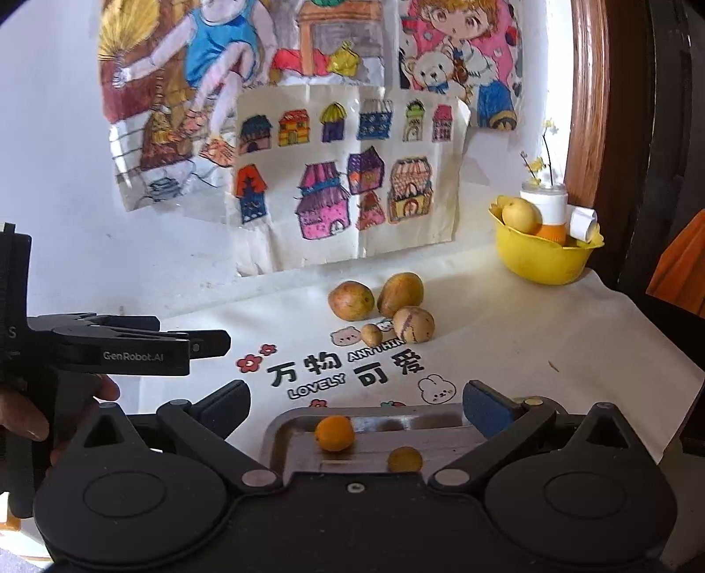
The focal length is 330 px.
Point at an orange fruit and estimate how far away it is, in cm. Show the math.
Location: (334, 433)
Opposite edges: (315, 438), (354, 430)
Span in the image = sqrt((354 - 315)**2 + (438 - 430)**2) = 40 px
Real span ~ 3.5 cm
Distance from the camera = focal length * real span / span in the image = 330 * 3.5 / 40 = 28.9 cm
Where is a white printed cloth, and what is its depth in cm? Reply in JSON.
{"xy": [528, 344], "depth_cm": 39.1}
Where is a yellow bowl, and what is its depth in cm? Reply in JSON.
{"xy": [537, 264], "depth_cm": 46.0}
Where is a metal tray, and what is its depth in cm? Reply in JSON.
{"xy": [287, 427], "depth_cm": 29.8}
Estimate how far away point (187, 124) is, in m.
0.325
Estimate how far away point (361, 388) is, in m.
0.349
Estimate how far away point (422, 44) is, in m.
0.364
